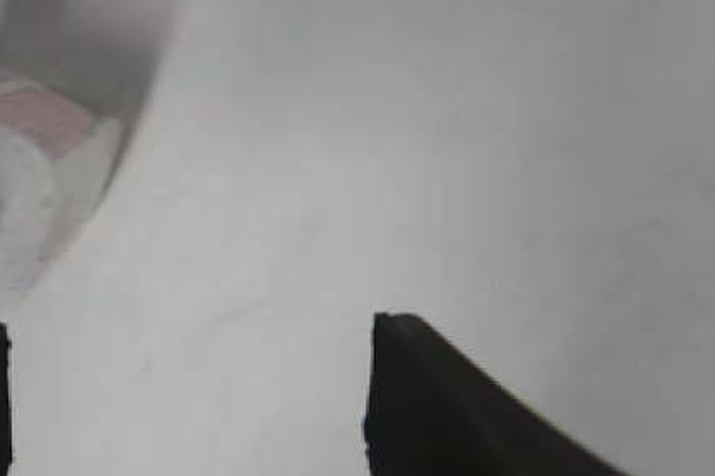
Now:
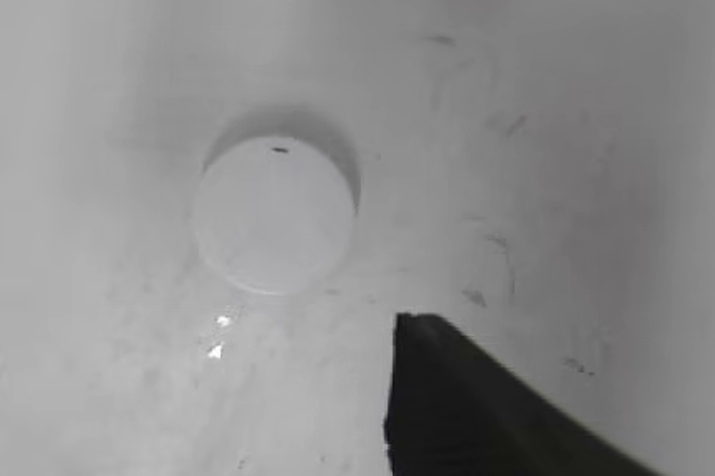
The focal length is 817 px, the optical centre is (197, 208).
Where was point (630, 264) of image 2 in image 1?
out of view
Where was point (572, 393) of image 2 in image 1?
out of view
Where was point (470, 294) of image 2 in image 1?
out of view
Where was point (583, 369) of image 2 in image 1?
out of view
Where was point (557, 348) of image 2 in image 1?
out of view
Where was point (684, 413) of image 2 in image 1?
out of view
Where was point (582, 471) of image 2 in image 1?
on the gripper
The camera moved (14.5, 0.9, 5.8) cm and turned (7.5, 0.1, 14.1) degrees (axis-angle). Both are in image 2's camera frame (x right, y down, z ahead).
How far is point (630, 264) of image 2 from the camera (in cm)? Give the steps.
Same point in image 1: out of view, so can't triangulate
Depth ≈ 17.9 cm
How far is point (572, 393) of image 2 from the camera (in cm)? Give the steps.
Same point in image 1: out of view, so can't triangulate
Depth ≈ 18.6 cm
